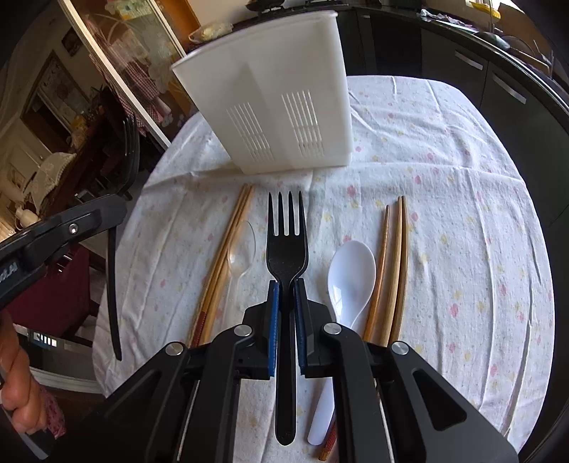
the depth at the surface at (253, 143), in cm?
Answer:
21.1
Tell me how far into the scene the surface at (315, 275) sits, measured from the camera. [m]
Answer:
0.179
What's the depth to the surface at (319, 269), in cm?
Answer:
18.1
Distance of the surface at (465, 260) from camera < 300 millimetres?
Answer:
yes
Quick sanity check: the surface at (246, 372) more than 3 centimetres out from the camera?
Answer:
yes
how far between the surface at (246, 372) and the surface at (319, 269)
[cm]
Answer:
12.8
